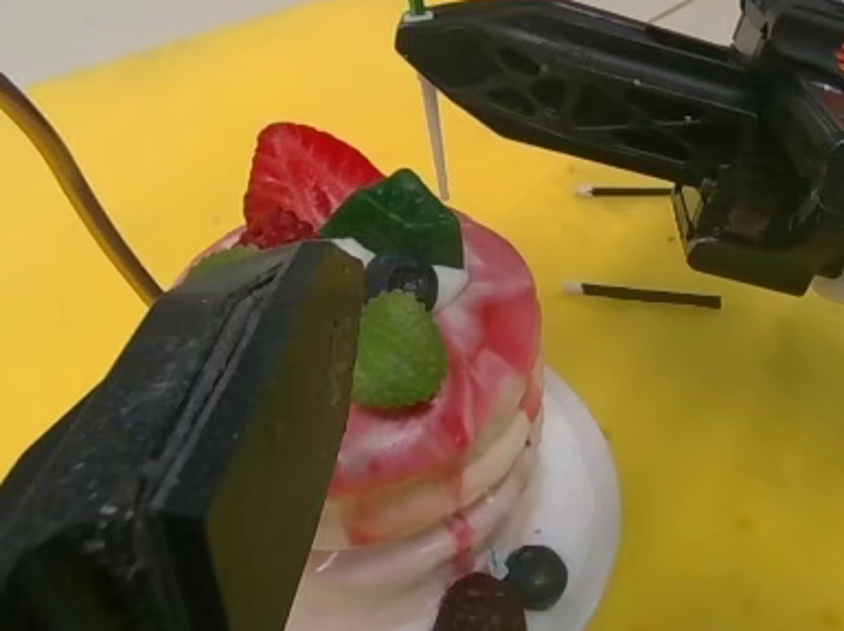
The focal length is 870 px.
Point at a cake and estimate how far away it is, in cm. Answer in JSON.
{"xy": [432, 474], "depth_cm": 15.4}
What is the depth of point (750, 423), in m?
0.243
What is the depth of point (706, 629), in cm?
19.2
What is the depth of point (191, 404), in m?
0.062
